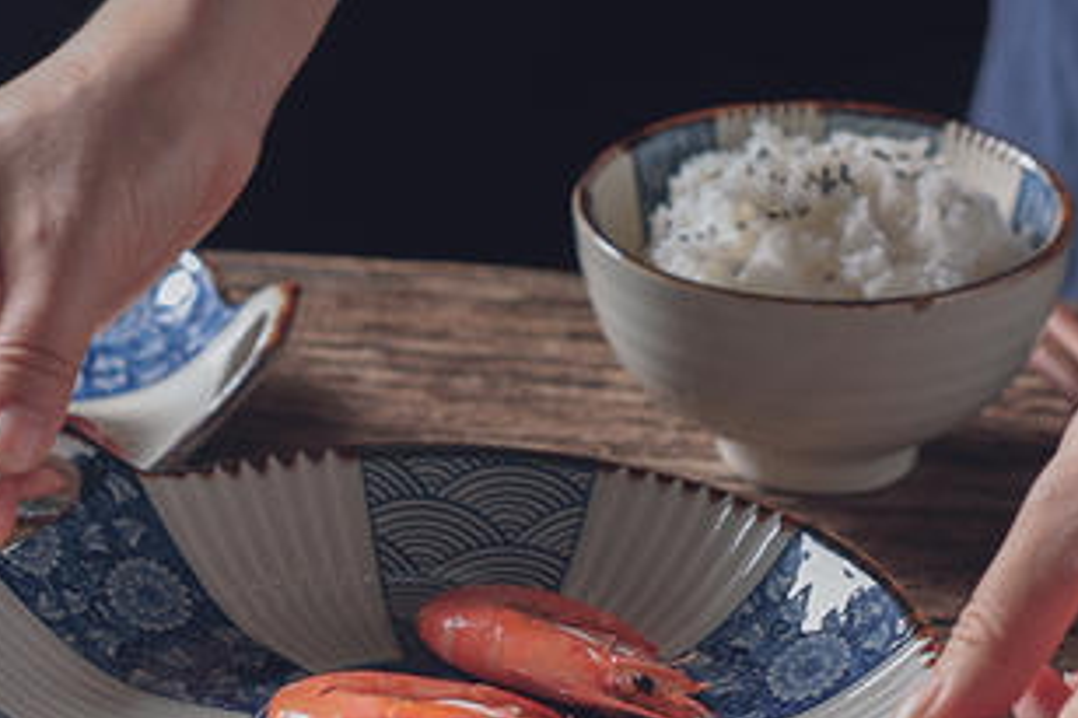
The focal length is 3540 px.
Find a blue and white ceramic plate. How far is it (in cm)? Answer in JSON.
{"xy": [341, 583], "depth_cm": 80.5}
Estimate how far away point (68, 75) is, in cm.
83.0
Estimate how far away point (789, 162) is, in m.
0.902
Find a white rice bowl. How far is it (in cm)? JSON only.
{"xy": [831, 218], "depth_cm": 88.1}
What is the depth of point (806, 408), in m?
0.857
